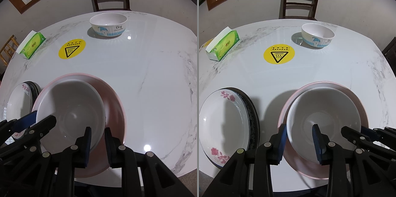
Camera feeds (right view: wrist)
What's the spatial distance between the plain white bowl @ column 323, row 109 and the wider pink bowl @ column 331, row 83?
Looks like 47 mm.
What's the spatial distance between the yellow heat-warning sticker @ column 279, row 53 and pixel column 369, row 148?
Looks like 306 mm.
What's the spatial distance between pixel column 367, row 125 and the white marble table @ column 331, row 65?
Looks like 208 mm.
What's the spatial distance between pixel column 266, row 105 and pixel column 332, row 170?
Looks like 188 mm.
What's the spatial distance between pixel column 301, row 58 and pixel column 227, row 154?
Looks like 322 mm.
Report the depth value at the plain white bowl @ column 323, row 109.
About 157 mm.
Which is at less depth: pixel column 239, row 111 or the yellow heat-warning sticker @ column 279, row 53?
The closer one is pixel column 239, row 111.
